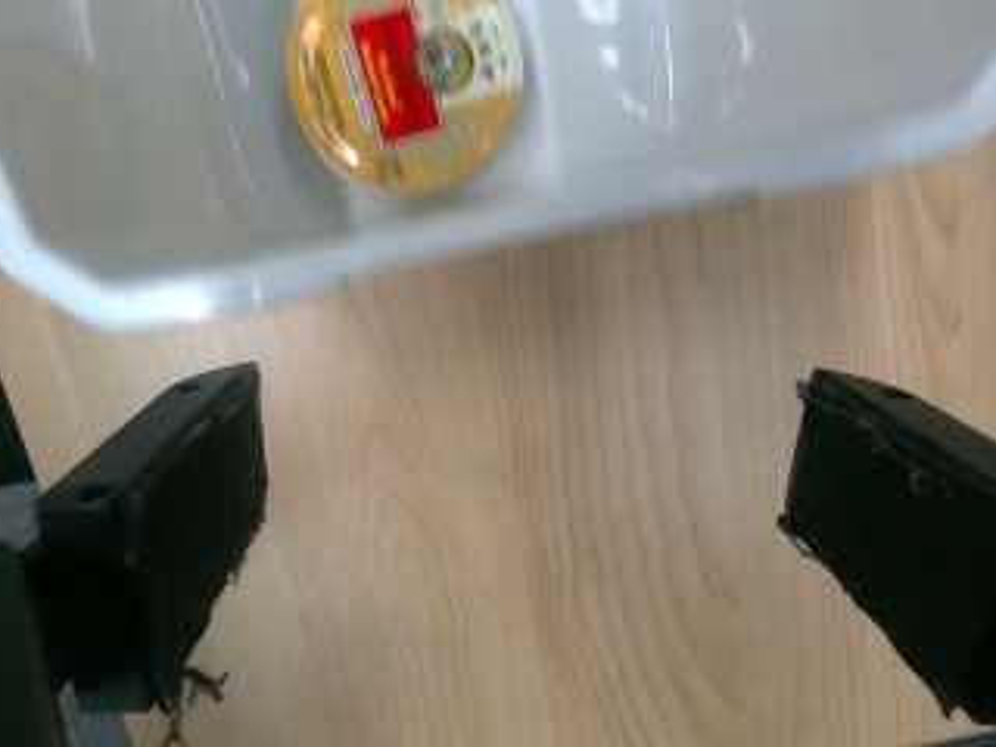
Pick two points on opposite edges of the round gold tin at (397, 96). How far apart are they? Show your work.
True size: about 6.8 cm
Edge pixels: (291, 96), (521, 96)
Size in the image = 521 - 291 = 230 px
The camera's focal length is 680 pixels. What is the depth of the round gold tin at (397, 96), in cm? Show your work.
Depth = focal length * true size / size in the image = 680 * 6.8 / 230 = 20.1 cm
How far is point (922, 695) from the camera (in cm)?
30.0
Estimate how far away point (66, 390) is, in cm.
24.1
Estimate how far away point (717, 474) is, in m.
0.27
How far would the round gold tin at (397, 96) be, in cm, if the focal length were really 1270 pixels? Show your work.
Depth = focal length * true size / size in the image = 1270 * 6.8 / 230 = 37.5 cm
